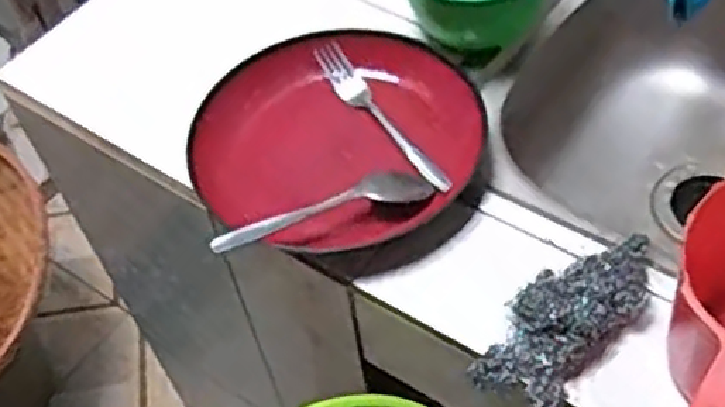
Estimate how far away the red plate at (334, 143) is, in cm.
70.1
